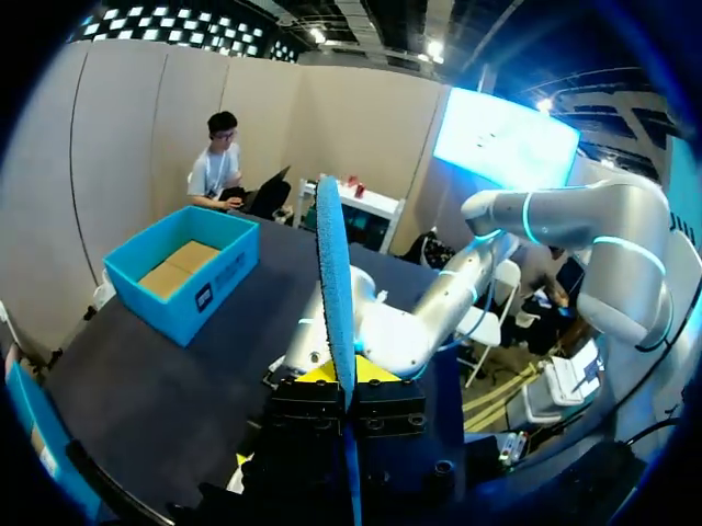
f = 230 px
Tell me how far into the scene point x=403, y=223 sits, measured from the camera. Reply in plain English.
Along the camera's viewing axis, point x=403, y=223 is 217 centimeters out.
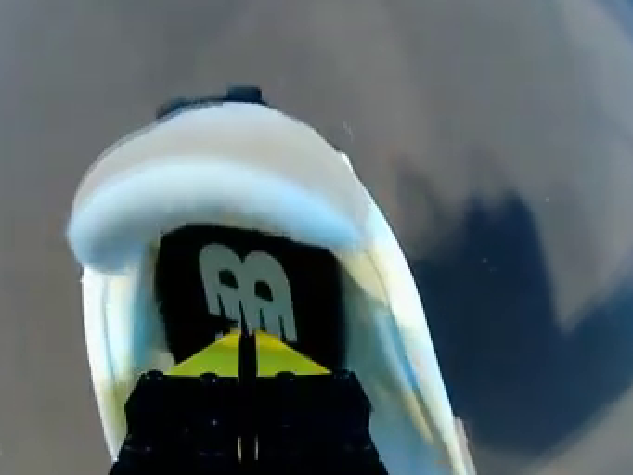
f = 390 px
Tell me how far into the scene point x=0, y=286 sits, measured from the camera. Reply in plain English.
Along the camera's viewing axis, point x=0, y=286 is 16 centimeters out.
